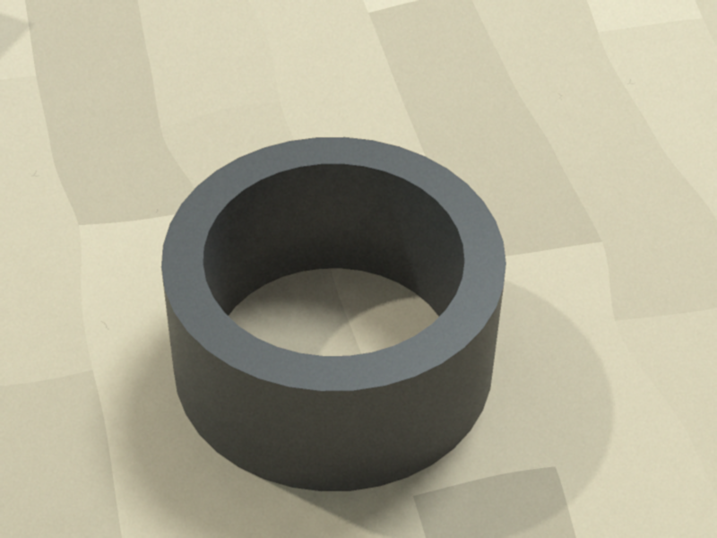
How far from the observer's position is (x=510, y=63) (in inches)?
22.72

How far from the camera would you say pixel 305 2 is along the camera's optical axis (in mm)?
600

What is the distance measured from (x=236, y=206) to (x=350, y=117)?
0.345 ft

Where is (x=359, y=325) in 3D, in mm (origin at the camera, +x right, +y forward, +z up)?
(0, 489, -18)

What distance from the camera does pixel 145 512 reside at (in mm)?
441

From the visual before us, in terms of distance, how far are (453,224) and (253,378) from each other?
0.267 ft

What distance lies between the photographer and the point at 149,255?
50.9 centimetres

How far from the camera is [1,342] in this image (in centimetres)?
48.3

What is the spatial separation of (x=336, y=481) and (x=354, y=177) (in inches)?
3.75

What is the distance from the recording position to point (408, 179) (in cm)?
46.6

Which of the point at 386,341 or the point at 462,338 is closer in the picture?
the point at 462,338

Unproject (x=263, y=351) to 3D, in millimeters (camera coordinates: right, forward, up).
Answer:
(-26, 420, -23)

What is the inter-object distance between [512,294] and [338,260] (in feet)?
0.19

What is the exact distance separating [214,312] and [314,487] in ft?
0.20

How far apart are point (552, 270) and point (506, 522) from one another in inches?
3.95

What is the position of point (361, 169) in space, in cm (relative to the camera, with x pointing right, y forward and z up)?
(0.1, 47.1, 3.0)

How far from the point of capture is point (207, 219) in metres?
0.45

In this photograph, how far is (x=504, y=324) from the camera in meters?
0.49

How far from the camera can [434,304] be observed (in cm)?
49.2

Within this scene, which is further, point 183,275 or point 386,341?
point 386,341
